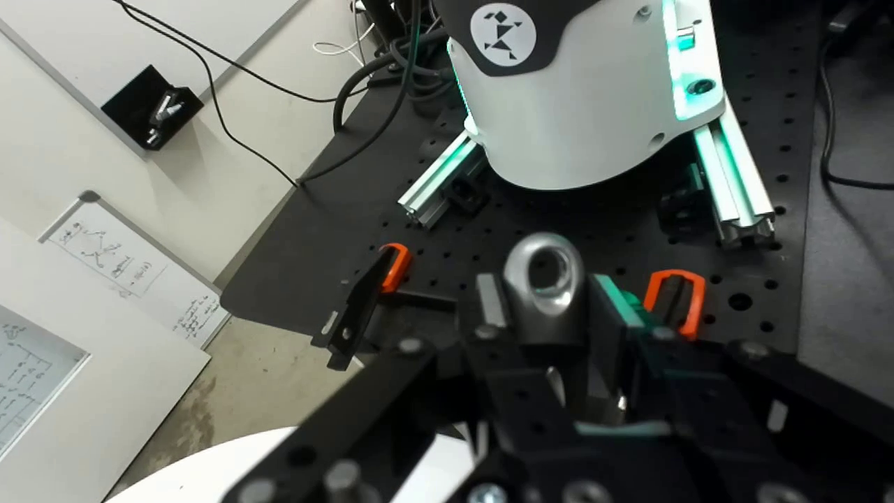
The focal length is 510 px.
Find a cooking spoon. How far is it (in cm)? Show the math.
Position in the image: (552, 329)
Opposite edges: (545, 232), (545, 344)
Size in pixels = 344 - 232 = 112 px
Real size ~ 3.7 cm
Distance from the camera = focal length * real size / size in pixels = 510 * 3.7 / 112 = 16.8 cm
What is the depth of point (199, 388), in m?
1.572
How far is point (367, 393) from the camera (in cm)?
10.3
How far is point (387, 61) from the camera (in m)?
0.519
